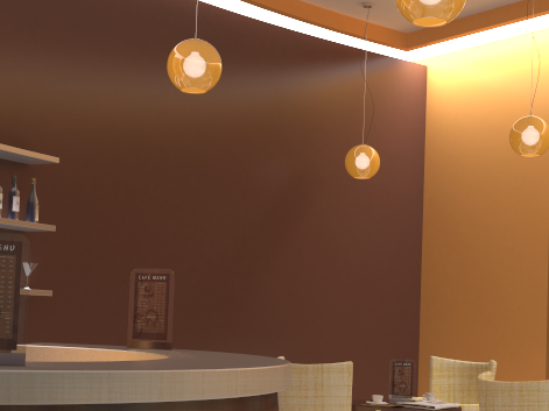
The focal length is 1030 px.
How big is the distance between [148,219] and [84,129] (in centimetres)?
89

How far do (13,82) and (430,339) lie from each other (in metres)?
4.78

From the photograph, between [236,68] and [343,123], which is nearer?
[236,68]

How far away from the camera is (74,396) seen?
3.06m

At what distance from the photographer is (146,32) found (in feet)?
26.0

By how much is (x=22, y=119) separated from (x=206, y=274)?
2114 millimetres

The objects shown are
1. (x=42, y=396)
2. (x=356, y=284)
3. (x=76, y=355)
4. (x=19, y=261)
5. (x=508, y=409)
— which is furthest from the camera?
(x=356, y=284)

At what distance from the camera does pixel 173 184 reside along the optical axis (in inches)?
317

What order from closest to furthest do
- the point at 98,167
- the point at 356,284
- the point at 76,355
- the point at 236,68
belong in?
the point at 76,355 → the point at 98,167 → the point at 236,68 → the point at 356,284

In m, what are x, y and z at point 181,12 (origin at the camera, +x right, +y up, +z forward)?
(-0.73, 1.51, 8.21)

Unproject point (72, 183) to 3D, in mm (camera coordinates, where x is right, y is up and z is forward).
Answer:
(-1405, 151, 7247)

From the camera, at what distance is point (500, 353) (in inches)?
355

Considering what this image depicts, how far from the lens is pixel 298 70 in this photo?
911cm

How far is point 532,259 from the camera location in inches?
348

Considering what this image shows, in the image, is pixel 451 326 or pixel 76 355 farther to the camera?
pixel 451 326

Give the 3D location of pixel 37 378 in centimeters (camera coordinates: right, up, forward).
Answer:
(-69, -51, 301)

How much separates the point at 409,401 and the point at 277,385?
4.01m

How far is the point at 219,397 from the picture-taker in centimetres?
346

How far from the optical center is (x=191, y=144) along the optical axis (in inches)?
324

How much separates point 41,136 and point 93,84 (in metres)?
0.66

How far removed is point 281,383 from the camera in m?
3.93

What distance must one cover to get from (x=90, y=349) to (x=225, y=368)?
5.71 ft

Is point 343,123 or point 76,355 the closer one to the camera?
point 76,355
